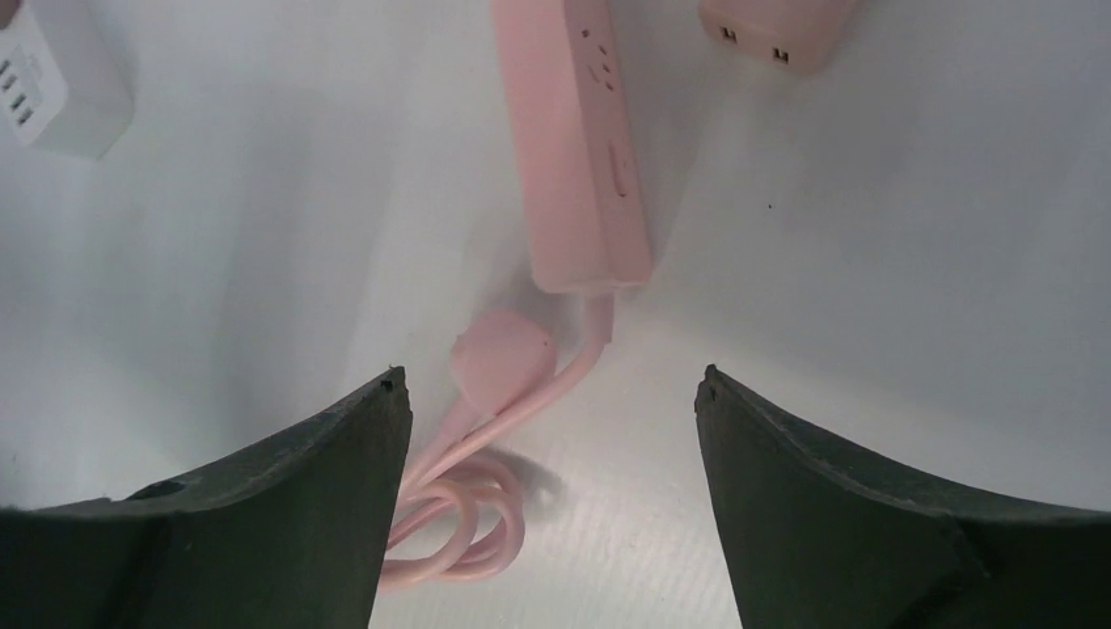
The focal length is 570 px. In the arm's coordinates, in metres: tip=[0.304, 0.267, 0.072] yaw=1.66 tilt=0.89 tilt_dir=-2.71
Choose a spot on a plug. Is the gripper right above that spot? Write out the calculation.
Plug: pixel (785, 32)
Where the gripper would land: (623, 349)
Offset right in the picture ≈ 0.054 m
Offset up in the picture ≈ 0.100 m
Picture right, in the arm's axes = (cos(yaw), sin(yaw)) = (cos(1.66), sin(1.66)) = (-0.089, 0.996)
Picture up, in the arm's axes = (-sin(yaw), cos(yaw)) = (-0.996, -0.089)
Move = offset right × picture right + offset up × picture up = 0.054 × (-0.089, 0.996) + 0.100 × (-0.996, -0.089) = (-0.104, 0.045) m
Target = tip + move = (0.304, 0.267) + (-0.104, 0.045) = (0.200, 0.312) m
Distance to move = √((-0.104)² + 0.045²) = 0.113 m
Lined up (within 0.02 m)? 0.113 ≥ 0.02, so no
